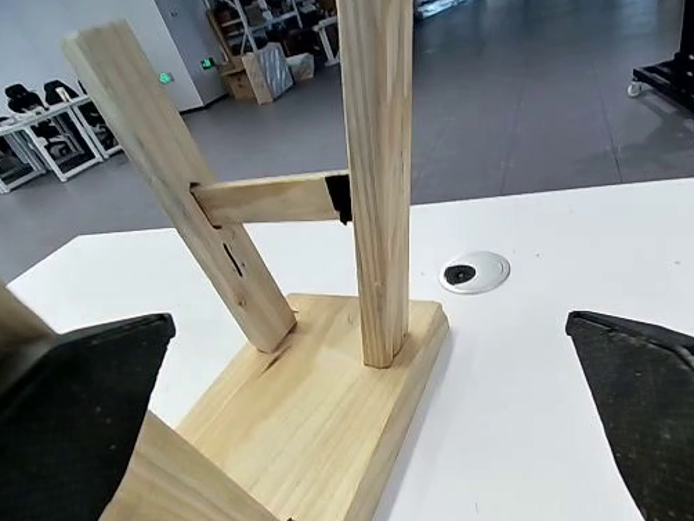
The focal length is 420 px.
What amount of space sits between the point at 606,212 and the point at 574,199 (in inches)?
1.43

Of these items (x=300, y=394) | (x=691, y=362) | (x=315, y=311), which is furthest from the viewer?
(x=315, y=311)

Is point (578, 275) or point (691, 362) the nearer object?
point (691, 362)

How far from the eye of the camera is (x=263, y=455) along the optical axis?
9.03 inches

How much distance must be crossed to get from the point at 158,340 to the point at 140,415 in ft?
0.052

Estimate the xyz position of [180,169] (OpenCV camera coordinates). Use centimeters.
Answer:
(-9.7, -5.3, 25.7)

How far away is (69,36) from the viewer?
0.217 metres

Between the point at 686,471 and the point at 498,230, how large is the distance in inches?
13.78

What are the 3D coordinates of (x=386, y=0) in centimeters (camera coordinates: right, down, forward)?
(1.5, -9.7, 16.9)

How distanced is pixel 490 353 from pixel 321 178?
15.8cm

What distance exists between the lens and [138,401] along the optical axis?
8.3cm

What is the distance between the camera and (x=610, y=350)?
7.9 centimetres

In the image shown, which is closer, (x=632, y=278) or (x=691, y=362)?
(x=691, y=362)

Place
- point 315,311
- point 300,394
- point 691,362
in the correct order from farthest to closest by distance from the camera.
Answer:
point 315,311 > point 300,394 > point 691,362

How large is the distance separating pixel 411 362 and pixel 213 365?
187 millimetres

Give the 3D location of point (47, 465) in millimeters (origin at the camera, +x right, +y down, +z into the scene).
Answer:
(-44, 30, 60)

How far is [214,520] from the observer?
0.140m

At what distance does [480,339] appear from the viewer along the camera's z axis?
285 millimetres

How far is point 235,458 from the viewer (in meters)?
0.234

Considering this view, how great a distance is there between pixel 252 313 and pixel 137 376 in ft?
0.693

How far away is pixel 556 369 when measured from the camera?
0.246 m

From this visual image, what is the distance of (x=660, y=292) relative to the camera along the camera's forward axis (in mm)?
271

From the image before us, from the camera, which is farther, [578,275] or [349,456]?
[578,275]
